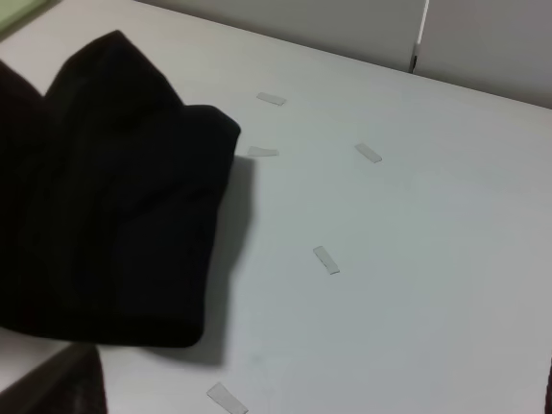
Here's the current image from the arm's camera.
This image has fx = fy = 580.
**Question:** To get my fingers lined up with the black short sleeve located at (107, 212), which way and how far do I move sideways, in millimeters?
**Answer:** 144 mm left, more or less.

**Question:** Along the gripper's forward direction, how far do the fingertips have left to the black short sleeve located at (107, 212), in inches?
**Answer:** 12.5 in or so.

